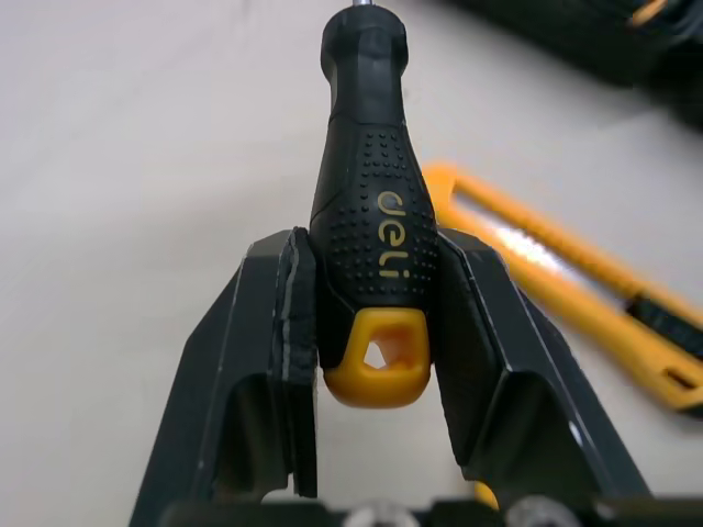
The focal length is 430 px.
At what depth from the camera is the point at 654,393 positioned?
0.142 meters

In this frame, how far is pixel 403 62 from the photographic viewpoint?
0.333ft

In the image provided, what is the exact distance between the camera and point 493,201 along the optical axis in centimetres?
18.6

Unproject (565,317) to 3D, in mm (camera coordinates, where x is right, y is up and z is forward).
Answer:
(79, -21, 160)

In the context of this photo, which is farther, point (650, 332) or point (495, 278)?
point (650, 332)

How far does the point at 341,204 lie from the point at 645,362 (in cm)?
12.8

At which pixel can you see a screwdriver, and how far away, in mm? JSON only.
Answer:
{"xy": [374, 210], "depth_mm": 78}

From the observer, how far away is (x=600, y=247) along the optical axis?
0.173 meters

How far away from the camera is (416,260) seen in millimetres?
76

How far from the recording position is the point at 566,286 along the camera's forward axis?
16.1 centimetres

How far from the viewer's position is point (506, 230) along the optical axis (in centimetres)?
18.1

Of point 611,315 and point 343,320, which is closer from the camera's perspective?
point 343,320

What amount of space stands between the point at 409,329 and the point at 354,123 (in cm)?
4.4

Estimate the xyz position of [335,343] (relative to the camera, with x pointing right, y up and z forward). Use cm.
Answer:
(-0.3, -1.4, 7.5)

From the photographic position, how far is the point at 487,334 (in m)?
0.062

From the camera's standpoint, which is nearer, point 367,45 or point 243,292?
point 243,292

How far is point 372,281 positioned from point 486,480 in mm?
36
